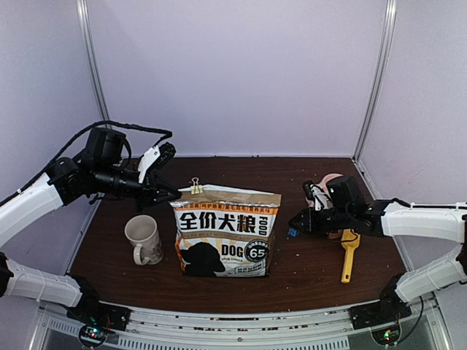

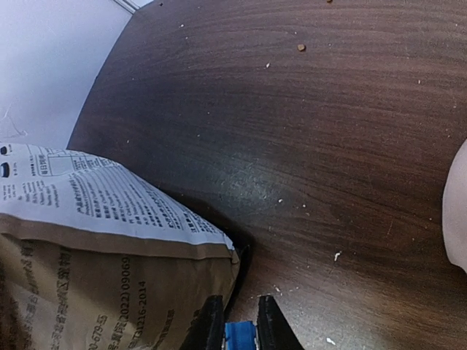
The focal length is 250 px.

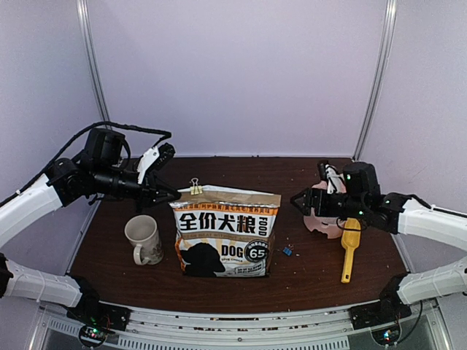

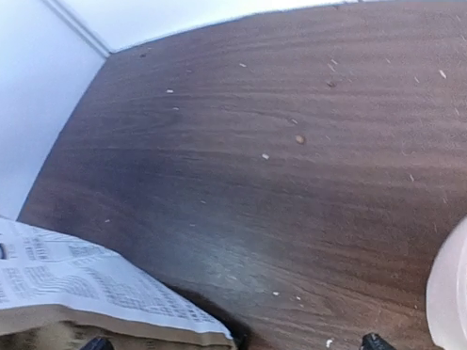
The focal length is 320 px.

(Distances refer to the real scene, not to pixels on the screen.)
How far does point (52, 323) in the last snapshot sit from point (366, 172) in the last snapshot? 27.7 centimeters
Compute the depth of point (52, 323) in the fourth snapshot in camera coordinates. 12.5 centimeters
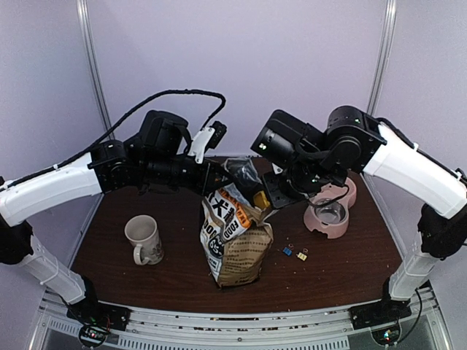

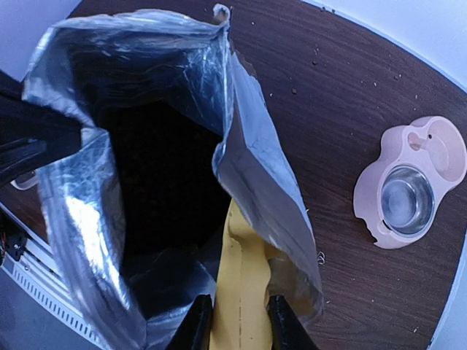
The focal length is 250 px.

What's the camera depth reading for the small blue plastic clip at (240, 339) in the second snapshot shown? 9.1 centimeters
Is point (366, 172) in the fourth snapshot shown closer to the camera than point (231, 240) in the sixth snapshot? no
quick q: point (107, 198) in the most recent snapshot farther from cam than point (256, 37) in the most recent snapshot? no
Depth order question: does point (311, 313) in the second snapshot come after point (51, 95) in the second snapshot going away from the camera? no
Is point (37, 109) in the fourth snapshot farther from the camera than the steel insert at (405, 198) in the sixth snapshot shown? yes
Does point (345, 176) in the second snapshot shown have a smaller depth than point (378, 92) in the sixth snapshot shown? yes
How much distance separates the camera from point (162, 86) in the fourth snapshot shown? 54.5 centimeters
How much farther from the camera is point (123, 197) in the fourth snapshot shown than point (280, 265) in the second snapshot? 25.4 centimeters
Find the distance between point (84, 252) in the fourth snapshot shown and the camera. 25.6 centimeters
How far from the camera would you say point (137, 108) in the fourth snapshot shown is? 55.4 centimeters
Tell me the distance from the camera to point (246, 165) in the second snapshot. 23.5 centimeters
